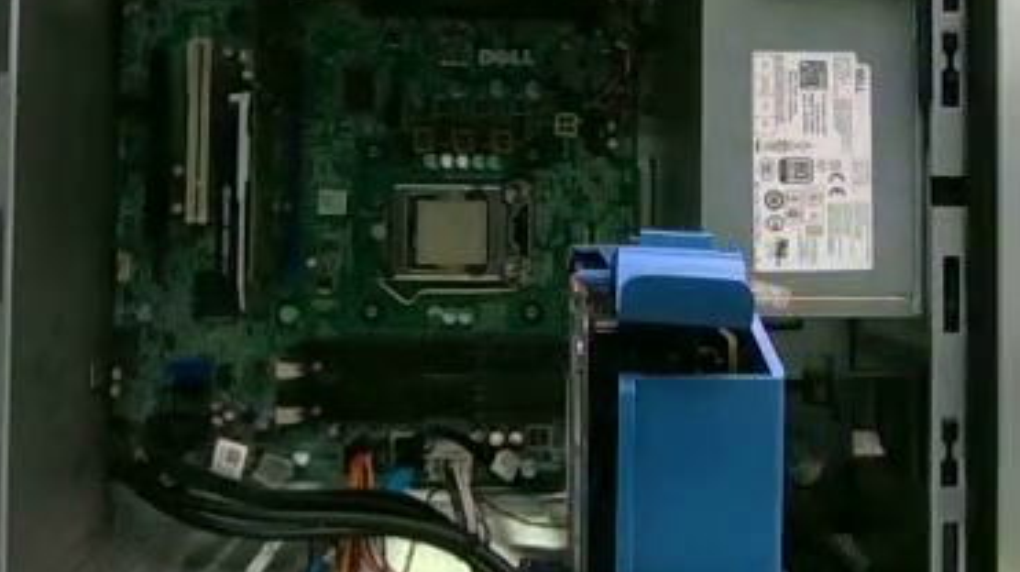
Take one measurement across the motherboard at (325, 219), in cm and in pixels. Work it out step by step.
Physical span ≈ 24.0 cm
Endpoints: (118, 213), (632, 229)
Span in pixels = √((632 − 118)² + (229 − 213)²) = 514 px
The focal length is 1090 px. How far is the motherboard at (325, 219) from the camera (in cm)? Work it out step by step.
Depth = focal length × physical span / span in pixels = 1090 × 24.0 / 514 = 50.9 cm
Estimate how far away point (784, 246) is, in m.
0.383
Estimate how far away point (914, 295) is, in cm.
38.5
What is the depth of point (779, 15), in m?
0.386
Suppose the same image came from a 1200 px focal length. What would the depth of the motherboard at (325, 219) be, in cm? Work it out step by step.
Depth = focal length × physical span / span in pixels = 1200 × 24.0 / 514 = 56.0 cm
